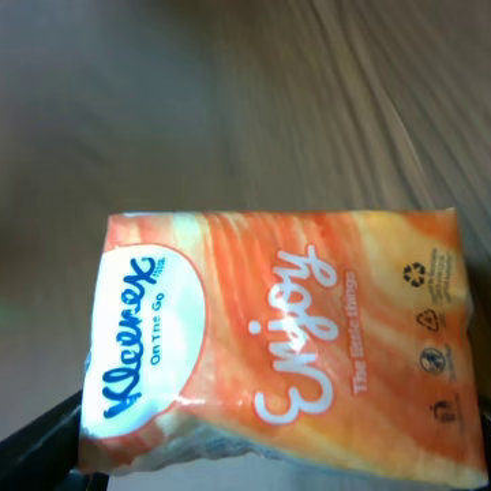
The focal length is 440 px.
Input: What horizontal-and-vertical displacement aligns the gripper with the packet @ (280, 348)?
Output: 0.1 centimetres right and 2.1 centimetres up, roughly.
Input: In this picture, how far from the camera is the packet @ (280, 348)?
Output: Roughly 7.9 centimetres.
